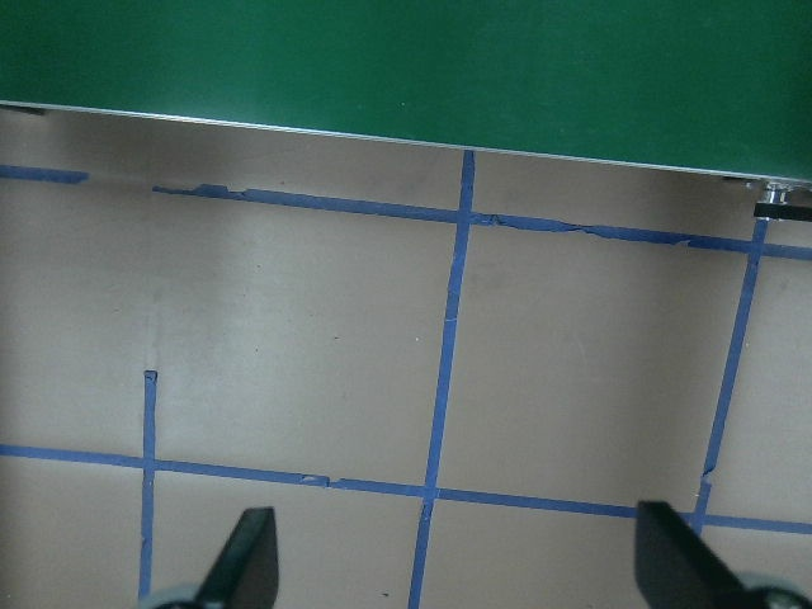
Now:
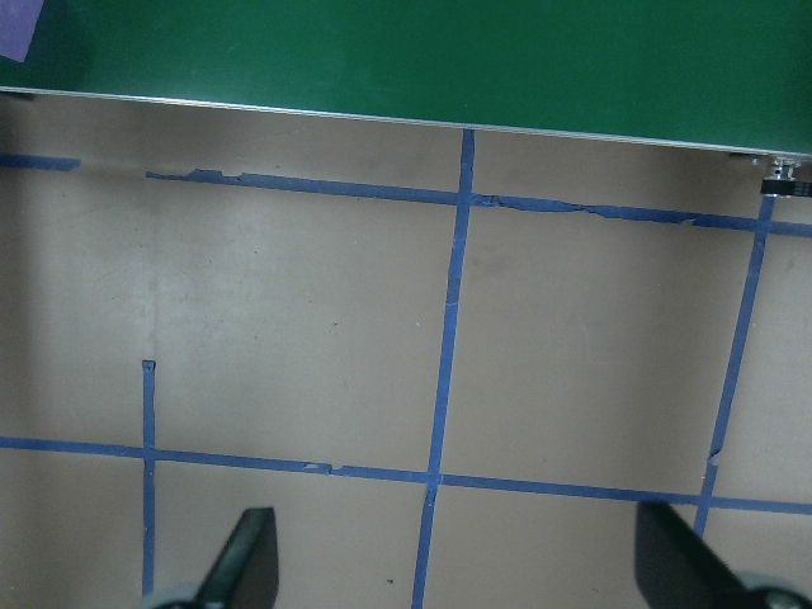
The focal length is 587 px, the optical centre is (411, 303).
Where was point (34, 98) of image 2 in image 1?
[45, 113]
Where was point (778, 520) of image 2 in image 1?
[771, 539]
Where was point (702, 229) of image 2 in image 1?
[697, 250]
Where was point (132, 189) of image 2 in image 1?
[138, 203]
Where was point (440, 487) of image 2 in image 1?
[437, 501]
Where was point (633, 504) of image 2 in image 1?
[629, 519]
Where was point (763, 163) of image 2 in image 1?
[756, 187]
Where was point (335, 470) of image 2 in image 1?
[333, 482]
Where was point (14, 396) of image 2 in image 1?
[16, 404]
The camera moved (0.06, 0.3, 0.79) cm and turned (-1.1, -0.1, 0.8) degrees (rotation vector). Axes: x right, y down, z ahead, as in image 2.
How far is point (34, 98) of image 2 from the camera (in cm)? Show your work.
Match in image 1: (45, 113)
Lens distortion: small
With the camera's turn undone = (45, 113) rotated by (1.1, 0.1, -0.8) degrees = (41, 106)
Parallax in y = 106 − 98 = 8 px, too small to triangulate
Depth by eye ≈ 45.2 cm
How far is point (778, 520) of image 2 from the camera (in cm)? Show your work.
Match in image 1: (771, 539)
Lens distortion: small
With the camera's turn undone = (771, 539) rotated by (1.1, 0.1, -0.8) degrees = (773, 521)
Parallax in x = 773 − 778 = -5 px, too small to triangulate
Depth by eye ≈ 52.0 cm
